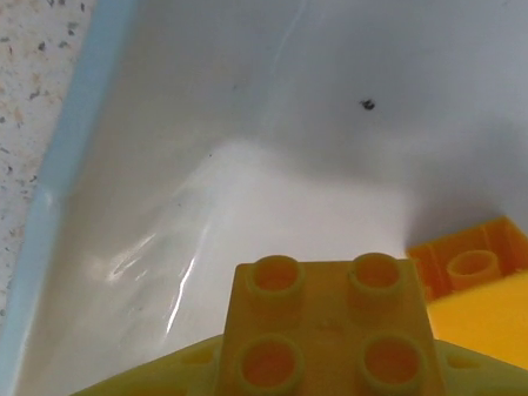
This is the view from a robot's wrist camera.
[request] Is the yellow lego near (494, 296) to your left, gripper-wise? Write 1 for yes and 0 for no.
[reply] 0
